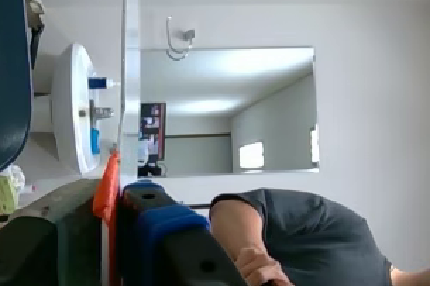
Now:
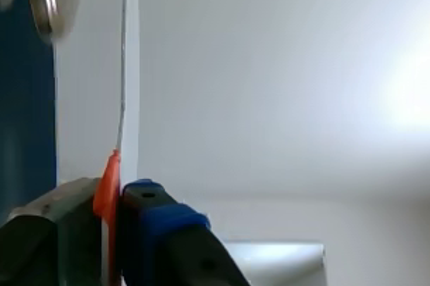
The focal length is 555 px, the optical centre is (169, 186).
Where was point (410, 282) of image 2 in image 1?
[399, 86]
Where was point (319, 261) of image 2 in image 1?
[308, 67]
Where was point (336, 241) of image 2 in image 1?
[326, 46]
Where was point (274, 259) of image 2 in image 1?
[261, 68]
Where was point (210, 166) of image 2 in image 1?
out of view
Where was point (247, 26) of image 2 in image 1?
out of view
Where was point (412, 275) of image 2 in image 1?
[401, 79]
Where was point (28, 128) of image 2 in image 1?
out of view
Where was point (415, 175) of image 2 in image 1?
out of view
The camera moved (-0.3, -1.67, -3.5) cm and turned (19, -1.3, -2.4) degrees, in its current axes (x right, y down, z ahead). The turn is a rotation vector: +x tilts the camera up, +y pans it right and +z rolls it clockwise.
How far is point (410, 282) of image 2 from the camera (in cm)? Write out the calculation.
Same point in image 1: (399, 86)
Lens distortion: small
With the camera's turn undone = (399, 86) rotated by (-19, 1.3, 2.4) degrees = (414, 282)
Parallax in x = 414 - 410 = 4 px, too small to triangulate
Depth by eye ≈ 254.6 cm
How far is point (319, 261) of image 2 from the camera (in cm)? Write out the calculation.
Same point in image 1: (308, 67)
Lens distortion: small
With the camera's turn undone = (308, 67) rotated by (-19, 1.3, 2.4) degrees = (321, 259)
Parallax in x = 321 - 319 = 2 px, too small to triangulate
Depth by eye ≈ 260.3 cm
